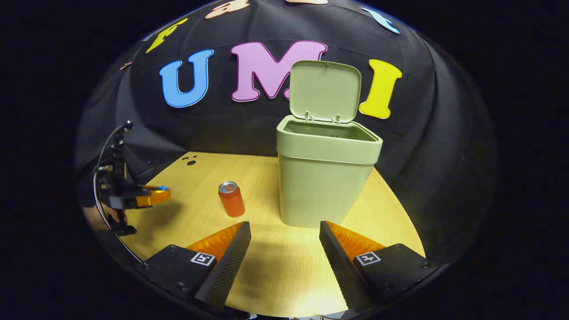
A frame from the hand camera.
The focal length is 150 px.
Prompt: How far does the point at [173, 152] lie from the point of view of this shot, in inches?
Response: The z-distance from the camera to the point at [173, 152] is 28.2 inches.

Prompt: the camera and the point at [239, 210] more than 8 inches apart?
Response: Yes.

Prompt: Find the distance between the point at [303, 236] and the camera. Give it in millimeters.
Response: The camera sees the point at [303, 236] at a depth of 337 millimeters.

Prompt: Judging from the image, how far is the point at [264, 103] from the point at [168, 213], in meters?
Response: The actual distance between the point at [264, 103] and the point at [168, 213] is close to 0.598 meters.

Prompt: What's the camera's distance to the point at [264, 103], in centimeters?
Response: The point at [264, 103] lies at roughly 50.7 centimeters from the camera.

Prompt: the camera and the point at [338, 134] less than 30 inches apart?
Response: Yes.

